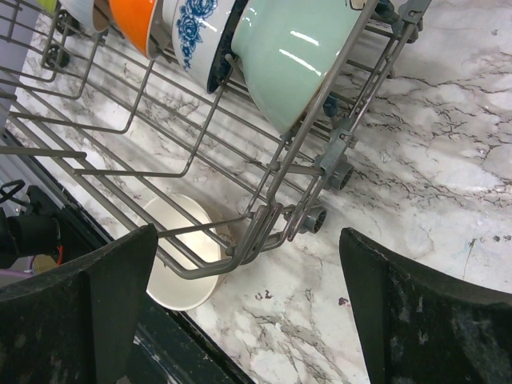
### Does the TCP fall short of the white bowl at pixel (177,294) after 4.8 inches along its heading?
No.

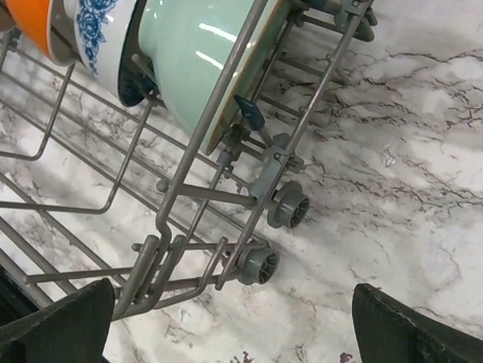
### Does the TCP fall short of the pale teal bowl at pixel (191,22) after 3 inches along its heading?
Yes.

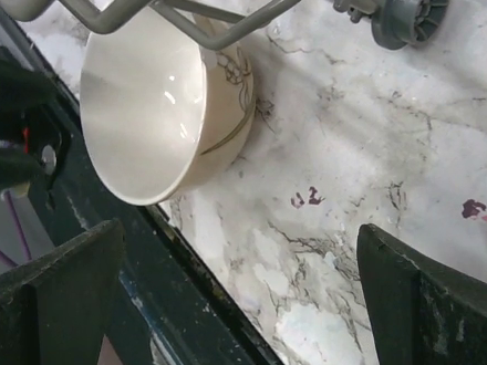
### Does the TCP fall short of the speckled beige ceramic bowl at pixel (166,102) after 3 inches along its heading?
Yes.

